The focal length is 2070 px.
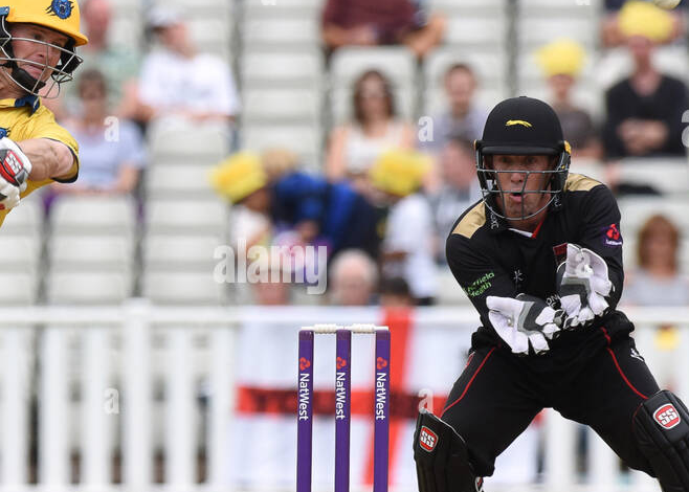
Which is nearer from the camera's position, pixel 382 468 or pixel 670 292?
pixel 382 468

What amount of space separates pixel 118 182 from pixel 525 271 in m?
7.51

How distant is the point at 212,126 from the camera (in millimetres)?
14989

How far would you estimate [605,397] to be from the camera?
24.6 ft

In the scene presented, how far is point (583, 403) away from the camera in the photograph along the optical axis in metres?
7.56

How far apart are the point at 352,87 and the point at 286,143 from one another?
0.76m

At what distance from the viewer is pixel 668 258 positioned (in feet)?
44.4

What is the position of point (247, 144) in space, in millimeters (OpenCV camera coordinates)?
(-712, -742, 15221)

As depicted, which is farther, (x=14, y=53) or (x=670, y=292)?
(x=670, y=292)

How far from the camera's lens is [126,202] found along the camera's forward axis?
14.5 m

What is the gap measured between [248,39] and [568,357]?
8882 millimetres

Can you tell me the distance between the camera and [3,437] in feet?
42.2

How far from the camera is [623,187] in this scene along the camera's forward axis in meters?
14.3

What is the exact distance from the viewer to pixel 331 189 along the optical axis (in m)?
13.9

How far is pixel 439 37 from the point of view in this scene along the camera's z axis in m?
15.7

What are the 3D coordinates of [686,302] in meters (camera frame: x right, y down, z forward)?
(2.22, 0.37, 13.54)

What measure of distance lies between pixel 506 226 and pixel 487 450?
82cm

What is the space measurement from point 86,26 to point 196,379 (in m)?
3.26

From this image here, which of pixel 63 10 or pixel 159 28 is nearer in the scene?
pixel 63 10

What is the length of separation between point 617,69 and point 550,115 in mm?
7923

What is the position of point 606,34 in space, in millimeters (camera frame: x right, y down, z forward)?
(1956, -1581, 15595)
